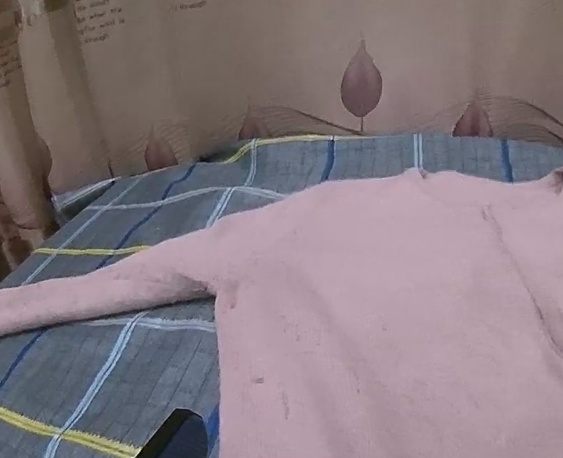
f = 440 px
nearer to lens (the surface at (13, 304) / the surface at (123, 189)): the surface at (13, 304)
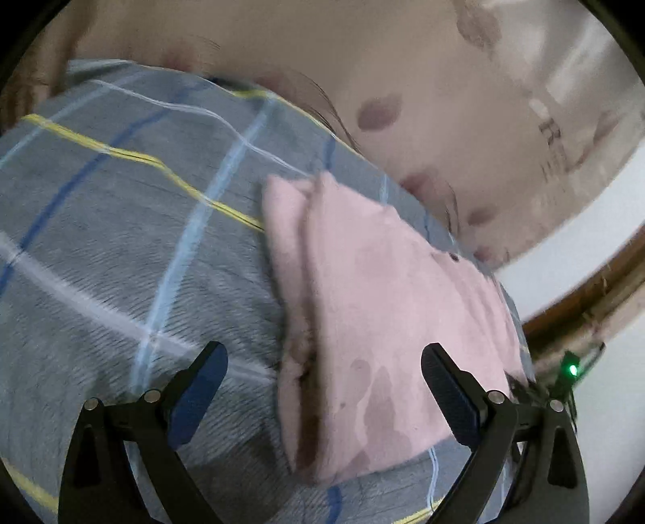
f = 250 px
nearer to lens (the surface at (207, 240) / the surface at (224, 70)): the surface at (207, 240)
